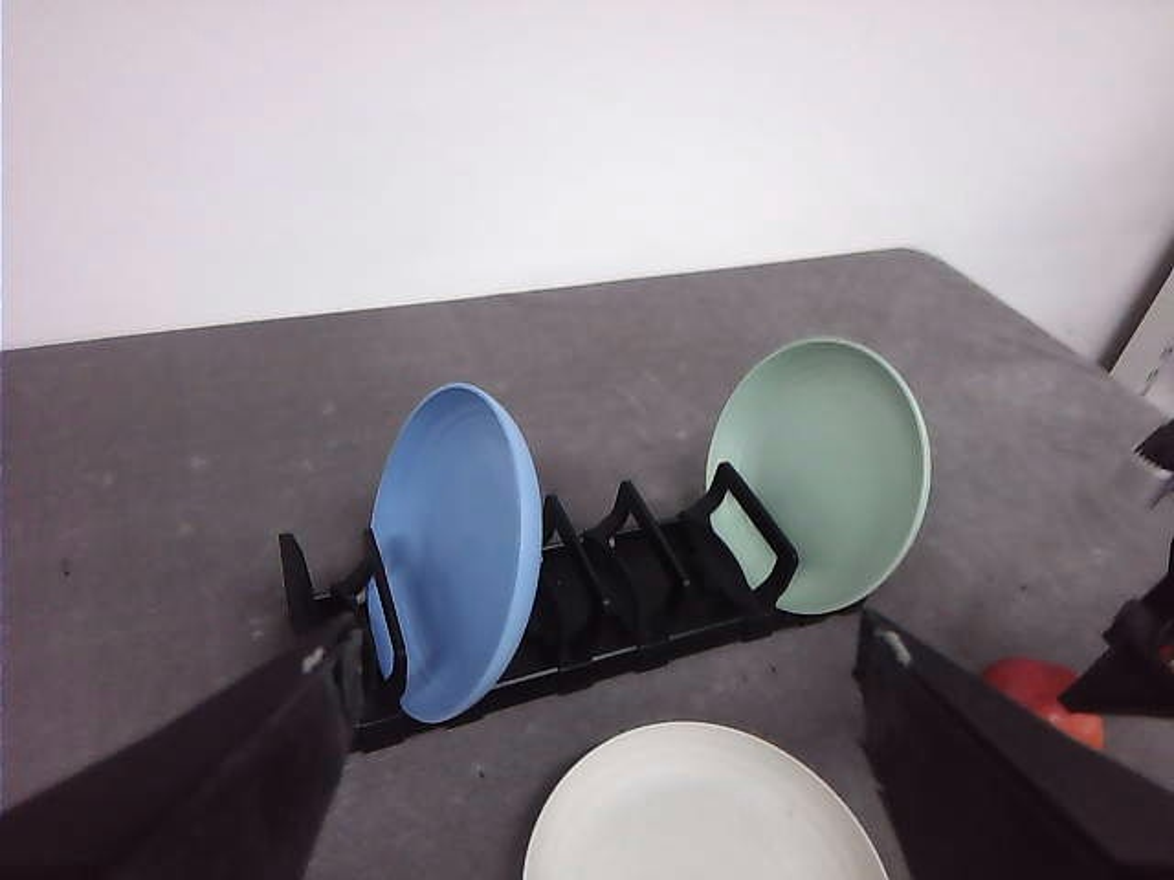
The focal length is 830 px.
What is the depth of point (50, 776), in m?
0.465
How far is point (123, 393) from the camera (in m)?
0.710
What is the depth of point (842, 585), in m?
0.573
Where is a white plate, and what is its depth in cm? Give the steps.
Pixel: (707, 807)
Opposite edges: (547, 800), (841, 800)
Apparent span = 841 - 547 = 294 px
Physical span ≈ 17.6 cm
Depth = focal length * physical span / apparent span = 830 * 17.6 / 294 = 49.7 cm
